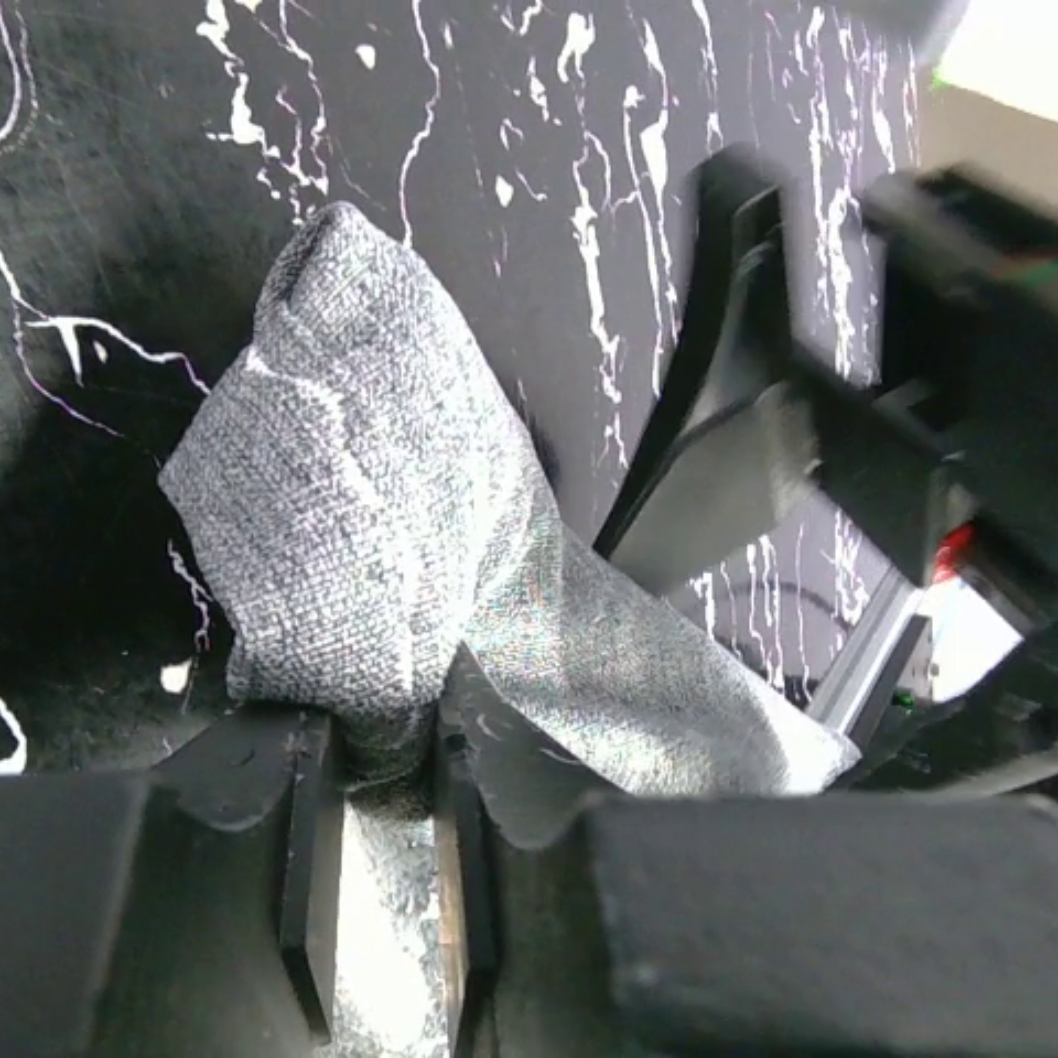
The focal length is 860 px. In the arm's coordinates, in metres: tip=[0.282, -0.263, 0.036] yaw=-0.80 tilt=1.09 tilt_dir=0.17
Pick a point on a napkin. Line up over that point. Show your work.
Napkin: at (360, 549)
Spot straight below the gripper: (293, 630)
Error right in the image ≈ -0.028 m, ignoring height (the point only appears right of the landing spot because of the viewpoint)
Error up in the image ≈ 0.019 m
Image right, in the arm's axes = (cos(yaw), sin(yaw)) = (cos(-0.80), sin(-0.80)) = (0.697, -0.717)
Image up, in the arm's axes = (-sin(yaw), cos(yaw)) = (0.717, 0.697)
Move = error right × image right + error up × image up = -0.028 × (0.697, -0.717) + 0.019 × (0.717, 0.697) = (-0.006, 0.033) m
Goal = tip + move = (0.282, -0.263) + (-0.006, 0.033) = (0.276, -0.230) m
Length of the move = √((-0.006)² + 0.033²) = 0.034 m
Lined up already (within 0.02 m)? 0.034 ≥ 0.02, so no
